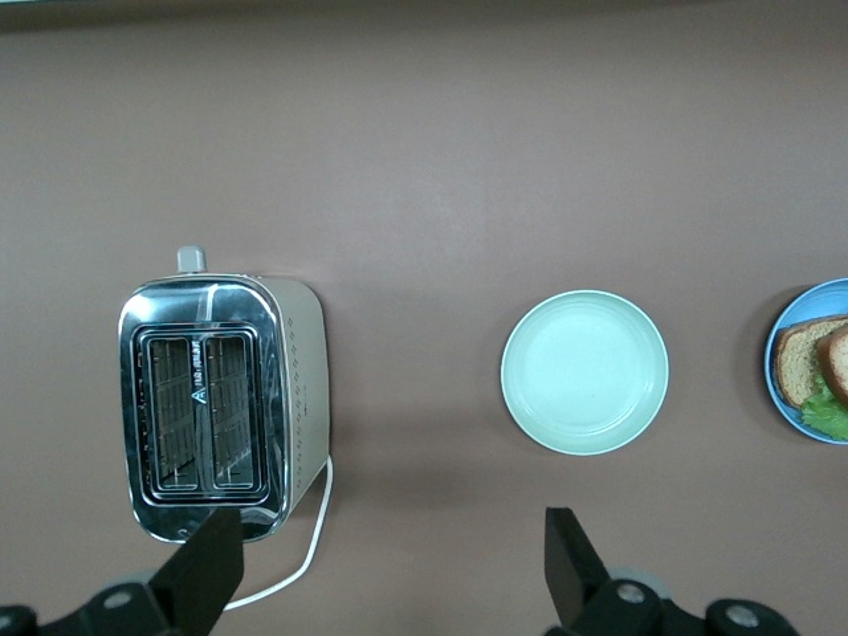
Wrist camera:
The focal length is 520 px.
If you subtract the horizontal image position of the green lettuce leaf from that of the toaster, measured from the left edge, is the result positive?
no

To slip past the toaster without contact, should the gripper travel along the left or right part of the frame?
right

